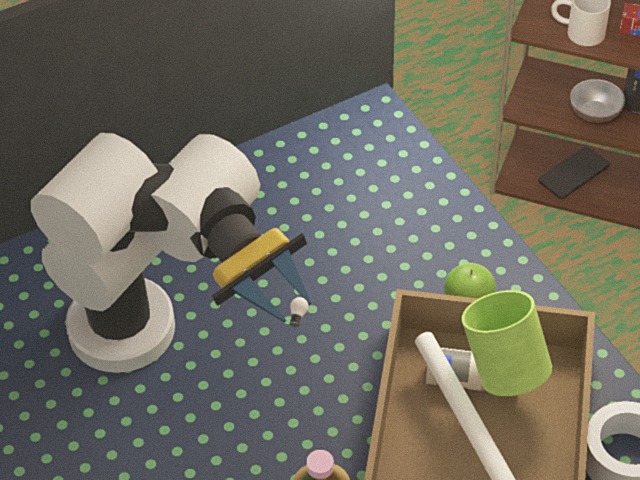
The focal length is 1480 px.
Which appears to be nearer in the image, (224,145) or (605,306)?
(224,145)

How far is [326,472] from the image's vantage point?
1.65 meters

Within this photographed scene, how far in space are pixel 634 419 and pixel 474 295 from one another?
26.7cm

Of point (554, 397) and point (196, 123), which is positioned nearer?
point (554, 397)

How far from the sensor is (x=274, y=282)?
2.06 meters

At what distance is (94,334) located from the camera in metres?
1.97

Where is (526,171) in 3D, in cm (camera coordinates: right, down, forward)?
(44.0, -14.6, 315.1)

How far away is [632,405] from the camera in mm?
1862

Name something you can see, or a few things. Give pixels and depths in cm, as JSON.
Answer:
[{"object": "mug", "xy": [508, 348], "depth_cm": 179.5}]

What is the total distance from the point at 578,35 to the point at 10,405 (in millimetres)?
1348

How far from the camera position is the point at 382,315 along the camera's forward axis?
202.1 cm

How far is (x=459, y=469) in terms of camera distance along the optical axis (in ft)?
6.10

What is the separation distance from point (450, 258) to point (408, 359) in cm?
18.7

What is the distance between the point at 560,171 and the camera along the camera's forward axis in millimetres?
3138

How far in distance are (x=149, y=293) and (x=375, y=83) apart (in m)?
0.53

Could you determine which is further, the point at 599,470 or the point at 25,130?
the point at 25,130

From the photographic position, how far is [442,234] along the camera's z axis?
211.2cm

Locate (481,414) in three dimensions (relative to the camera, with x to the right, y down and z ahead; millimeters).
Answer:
(209, 226, 1911)
